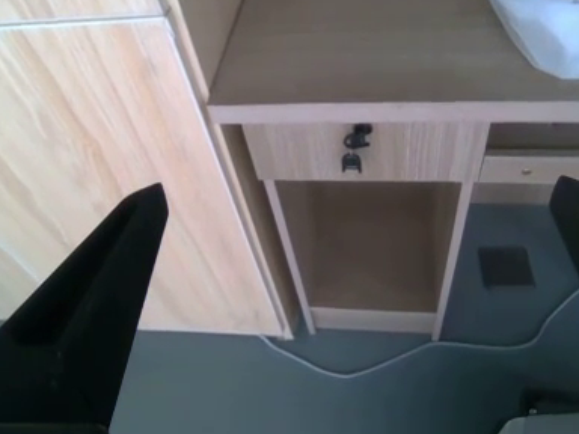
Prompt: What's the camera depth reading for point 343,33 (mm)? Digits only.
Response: 578

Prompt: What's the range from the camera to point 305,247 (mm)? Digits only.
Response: 883

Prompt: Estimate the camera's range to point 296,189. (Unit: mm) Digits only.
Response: 789

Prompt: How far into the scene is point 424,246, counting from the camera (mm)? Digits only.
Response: 997

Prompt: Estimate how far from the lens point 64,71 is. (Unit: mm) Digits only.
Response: 517

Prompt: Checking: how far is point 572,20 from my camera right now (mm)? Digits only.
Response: 446

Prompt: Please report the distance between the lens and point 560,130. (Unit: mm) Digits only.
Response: 549

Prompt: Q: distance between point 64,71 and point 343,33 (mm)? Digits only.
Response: 302

